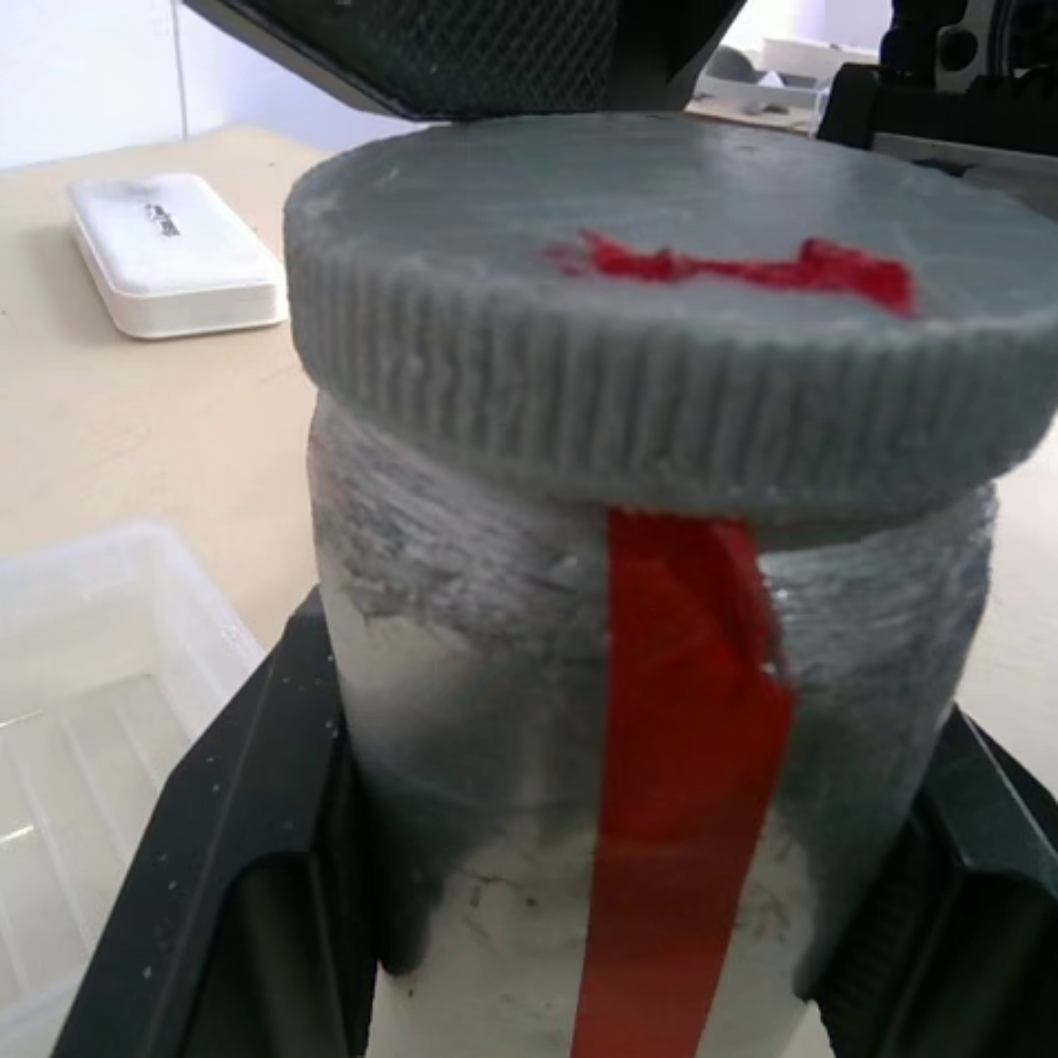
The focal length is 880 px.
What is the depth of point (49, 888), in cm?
19.9
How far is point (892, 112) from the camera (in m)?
0.106
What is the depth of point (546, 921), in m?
0.060
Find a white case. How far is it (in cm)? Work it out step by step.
Pixel: (178, 265)
Endpoints: (86, 263), (260, 243)
Size in the image = √((260 - 86)² + (263 - 243)²) = 175 px
Actual size ≈ 8.4 cm
Distance from the camera = focal length × actual size / size in the image = 880 × 8.4 / 175 = 42.2 cm
